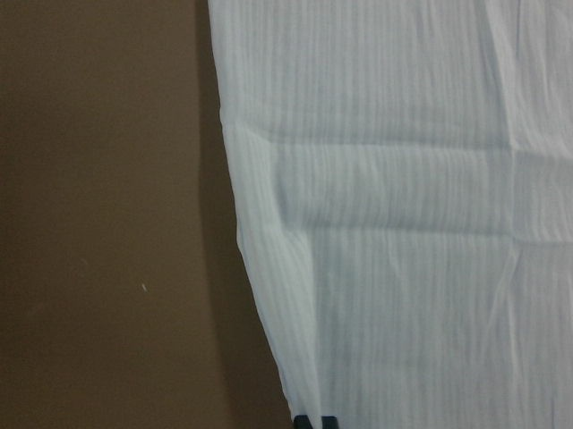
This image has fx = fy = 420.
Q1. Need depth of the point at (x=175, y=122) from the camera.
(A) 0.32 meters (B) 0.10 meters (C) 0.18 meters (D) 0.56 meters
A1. C

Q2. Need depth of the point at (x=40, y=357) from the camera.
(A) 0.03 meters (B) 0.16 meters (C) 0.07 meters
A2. B

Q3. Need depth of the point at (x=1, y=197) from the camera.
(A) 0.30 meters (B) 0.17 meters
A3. B

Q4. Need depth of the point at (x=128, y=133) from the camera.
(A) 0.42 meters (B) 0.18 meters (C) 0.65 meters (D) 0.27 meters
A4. B

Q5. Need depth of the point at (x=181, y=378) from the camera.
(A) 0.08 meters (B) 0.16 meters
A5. B

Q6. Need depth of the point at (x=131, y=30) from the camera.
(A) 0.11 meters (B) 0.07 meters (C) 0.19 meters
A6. C

